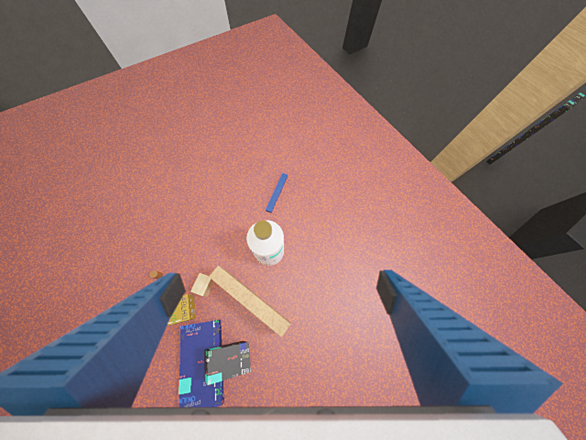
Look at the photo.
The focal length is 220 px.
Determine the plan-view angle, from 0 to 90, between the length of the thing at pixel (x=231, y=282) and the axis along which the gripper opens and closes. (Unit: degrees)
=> ~37°
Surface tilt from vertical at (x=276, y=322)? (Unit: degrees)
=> ~90°
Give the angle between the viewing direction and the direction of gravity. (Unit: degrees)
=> ~21°
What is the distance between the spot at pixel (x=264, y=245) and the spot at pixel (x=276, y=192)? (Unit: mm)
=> ~200 mm
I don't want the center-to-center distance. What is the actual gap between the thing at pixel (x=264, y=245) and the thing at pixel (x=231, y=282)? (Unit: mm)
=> ~55 mm
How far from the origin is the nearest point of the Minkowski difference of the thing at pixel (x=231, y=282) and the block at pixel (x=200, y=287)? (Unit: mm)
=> ~10 mm
